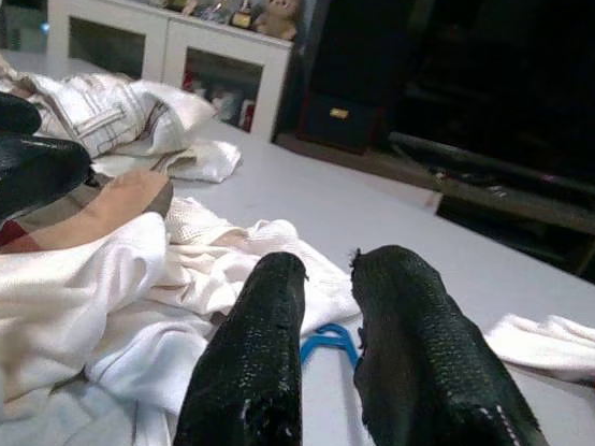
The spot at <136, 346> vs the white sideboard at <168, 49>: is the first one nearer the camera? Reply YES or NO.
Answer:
YES.
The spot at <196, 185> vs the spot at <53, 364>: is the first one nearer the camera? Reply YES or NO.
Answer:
NO.
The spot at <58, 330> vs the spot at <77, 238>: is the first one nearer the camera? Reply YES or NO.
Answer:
YES.
